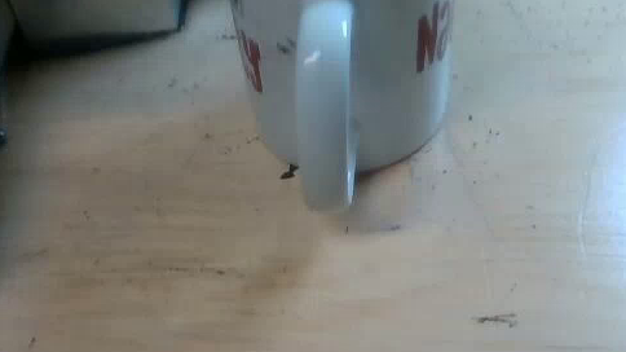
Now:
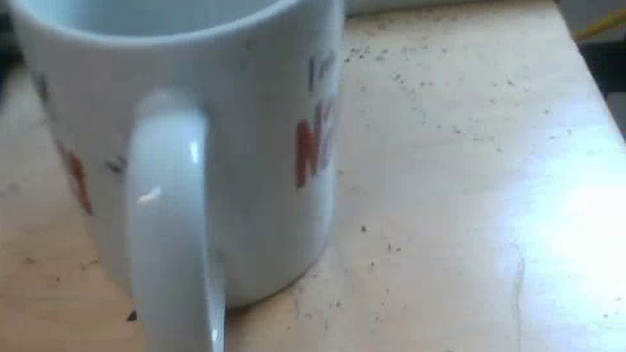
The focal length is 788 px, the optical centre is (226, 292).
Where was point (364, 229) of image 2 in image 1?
[470, 118]
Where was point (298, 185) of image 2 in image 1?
[418, 70]
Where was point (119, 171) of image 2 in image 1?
[287, 50]
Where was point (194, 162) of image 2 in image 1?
[344, 36]
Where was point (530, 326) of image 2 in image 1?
[596, 190]
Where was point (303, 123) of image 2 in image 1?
[423, 18]
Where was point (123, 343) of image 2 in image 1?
[276, 194]
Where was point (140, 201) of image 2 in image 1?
[305, 62]
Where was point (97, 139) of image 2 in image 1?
[275, 26]
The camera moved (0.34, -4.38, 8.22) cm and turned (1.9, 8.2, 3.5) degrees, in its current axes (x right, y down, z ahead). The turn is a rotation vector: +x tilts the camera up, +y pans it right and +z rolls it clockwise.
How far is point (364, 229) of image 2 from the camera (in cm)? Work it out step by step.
In image 1: (470, 118)
Lens distortion: small
Corrected for the turn = (470, 118) rotated by (-1.9, -8.2, -3.5) degrees = (340, 140)
Shift in y = 140 − 229 = -89 px
Pixels from centre = 140 − 292 = -152 px
Depth = (focal length × move down − pixels from centre × move ahead) ÷ shift = (788 × (-4.38) − (-152) × 8.22) ÷ (-89) = (-3451.44 − (-1249.44)) ÷ (-89) = -2202 ÷ (-89) = 24.7 cm
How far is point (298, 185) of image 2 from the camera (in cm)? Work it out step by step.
In image 1: (418, 70)
Lens distortion: small
Corrected for the turn = (418, 70) rotated by (-1.9, -8.2, -3.5) degrees = (288, 95)
Shift in y = 95 − 185 = -90 px
Pixels from centre = 95 − 292 = -197 px
Depth = (focal length × move down − pixels from centre × move ahead) ÷ shift = (788 × (-4.38) − (-197) × 8.22) ÷ (-90) = (-3451.44 − (-1619.34)) ÷ (-90) = -1832.1 ÷ (-90) = 20.4 cm
